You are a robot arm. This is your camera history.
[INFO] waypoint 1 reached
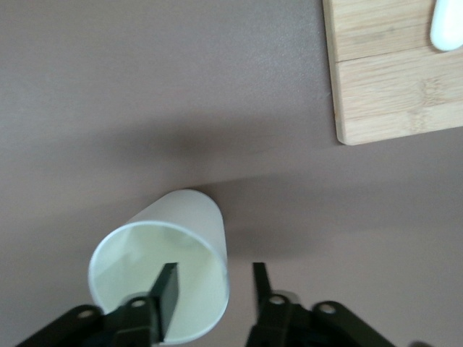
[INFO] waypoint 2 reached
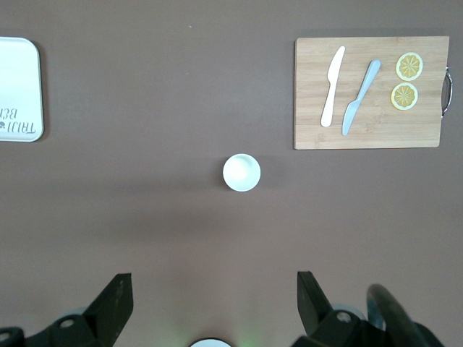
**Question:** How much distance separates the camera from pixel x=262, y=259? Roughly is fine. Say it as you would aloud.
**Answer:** Six hundred eighty-two millimetres

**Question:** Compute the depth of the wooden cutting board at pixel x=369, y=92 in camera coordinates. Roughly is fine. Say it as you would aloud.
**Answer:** Six hundred sixteen millimetres

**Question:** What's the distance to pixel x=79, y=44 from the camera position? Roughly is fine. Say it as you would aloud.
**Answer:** Six hundred six millimetres

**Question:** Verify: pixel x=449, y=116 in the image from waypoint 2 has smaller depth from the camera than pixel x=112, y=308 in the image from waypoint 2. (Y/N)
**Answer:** N

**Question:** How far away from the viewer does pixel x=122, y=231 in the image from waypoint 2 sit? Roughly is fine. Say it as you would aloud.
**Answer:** Six hundred sixty-nine millimetres

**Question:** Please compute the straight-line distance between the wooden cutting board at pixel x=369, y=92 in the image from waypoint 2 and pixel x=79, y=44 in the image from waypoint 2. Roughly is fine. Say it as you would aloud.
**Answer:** Six hundred forty-six millimetres

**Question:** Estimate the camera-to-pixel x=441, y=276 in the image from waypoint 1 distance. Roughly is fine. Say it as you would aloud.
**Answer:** Two hundred thirty-three millimetres

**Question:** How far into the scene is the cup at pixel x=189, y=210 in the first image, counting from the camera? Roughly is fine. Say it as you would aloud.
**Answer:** One hundred sixty-nine millimetres

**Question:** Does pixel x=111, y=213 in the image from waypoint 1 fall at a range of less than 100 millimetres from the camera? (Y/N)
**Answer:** N

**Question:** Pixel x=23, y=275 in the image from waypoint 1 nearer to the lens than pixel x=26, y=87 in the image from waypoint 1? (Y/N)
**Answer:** N

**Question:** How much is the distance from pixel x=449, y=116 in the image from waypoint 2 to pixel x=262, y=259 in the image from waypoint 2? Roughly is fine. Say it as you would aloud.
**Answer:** Five hundred forty-six millimetres

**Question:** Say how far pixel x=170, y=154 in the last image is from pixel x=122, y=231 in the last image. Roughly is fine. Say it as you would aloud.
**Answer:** Two hundred twenty millimetres

